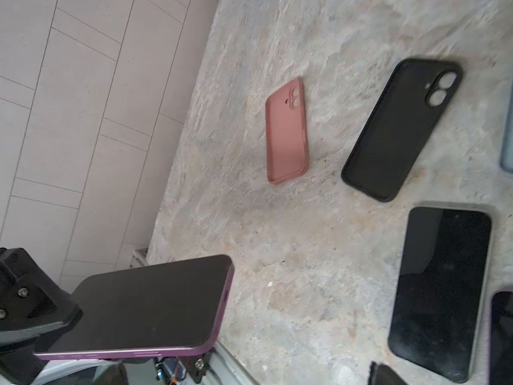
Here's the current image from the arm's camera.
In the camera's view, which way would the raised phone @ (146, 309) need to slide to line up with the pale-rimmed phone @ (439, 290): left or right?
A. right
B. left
A. right
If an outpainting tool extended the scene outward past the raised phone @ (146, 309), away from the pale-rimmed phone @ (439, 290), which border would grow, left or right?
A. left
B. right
A. left
